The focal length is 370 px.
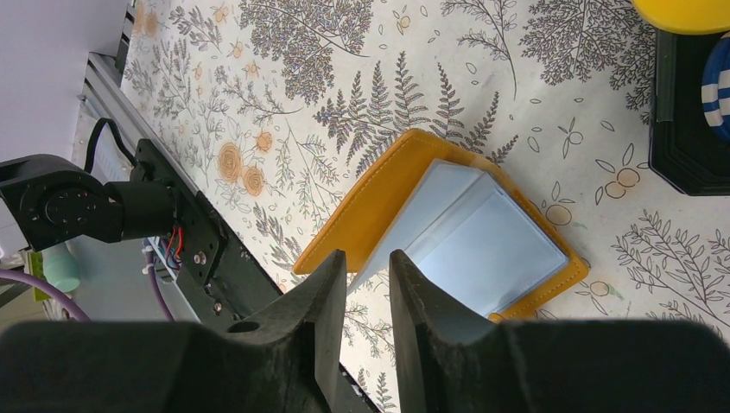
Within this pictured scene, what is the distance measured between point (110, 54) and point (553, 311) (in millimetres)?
683

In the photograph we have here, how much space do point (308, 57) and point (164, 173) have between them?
24.1 cm

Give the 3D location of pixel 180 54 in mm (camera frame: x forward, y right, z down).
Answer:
(409, -202, -166)

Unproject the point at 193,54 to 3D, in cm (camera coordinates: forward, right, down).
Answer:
(39.4, -18.0, -16.0)

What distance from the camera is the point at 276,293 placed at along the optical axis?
34.3 centimetres

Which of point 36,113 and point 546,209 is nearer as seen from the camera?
point 546,209

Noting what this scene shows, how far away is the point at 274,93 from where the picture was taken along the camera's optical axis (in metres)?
0.33

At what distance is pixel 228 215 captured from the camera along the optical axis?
0.38 metres

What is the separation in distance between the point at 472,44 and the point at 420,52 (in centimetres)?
3.5

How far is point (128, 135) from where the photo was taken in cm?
49.9

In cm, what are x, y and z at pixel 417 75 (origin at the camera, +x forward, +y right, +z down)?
(24.5, 3.4, -8.6)

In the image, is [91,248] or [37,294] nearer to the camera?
[91,248]

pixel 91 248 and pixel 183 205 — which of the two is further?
pixel 91 248

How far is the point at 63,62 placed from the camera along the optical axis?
0.54m

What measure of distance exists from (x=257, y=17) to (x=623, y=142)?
0.30m

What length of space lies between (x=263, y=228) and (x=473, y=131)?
0.691 ft

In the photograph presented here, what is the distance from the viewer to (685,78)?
0.13 meters

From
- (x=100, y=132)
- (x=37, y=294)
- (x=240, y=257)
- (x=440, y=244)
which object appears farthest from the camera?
(x=37, y=294)

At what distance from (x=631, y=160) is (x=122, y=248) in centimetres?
59.6

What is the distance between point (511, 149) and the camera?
21.3cm

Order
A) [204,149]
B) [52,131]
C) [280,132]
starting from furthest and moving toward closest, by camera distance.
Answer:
[52,131], [204,149], [280,132]

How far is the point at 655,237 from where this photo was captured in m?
0.18

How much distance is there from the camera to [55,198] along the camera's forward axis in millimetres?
311
